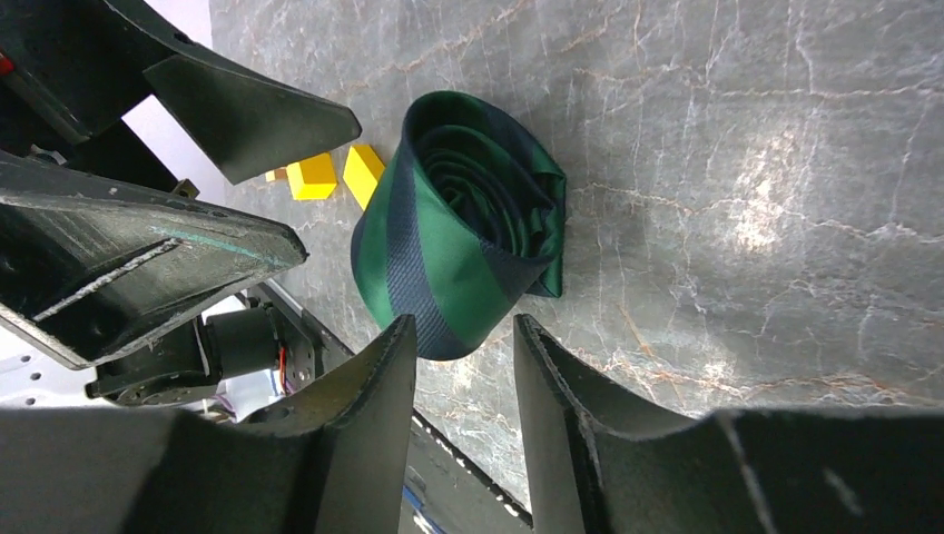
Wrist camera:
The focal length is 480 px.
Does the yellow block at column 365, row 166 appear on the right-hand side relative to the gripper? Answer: no
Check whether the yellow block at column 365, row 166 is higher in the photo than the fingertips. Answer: Yes.
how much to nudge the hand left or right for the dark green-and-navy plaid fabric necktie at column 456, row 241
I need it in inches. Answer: 0.1 in left, approximately.
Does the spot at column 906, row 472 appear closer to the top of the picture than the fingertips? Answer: No.
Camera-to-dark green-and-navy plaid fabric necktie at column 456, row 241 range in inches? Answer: Depth: 5.9 in.
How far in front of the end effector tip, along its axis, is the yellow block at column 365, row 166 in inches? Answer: 5.7 in forward.
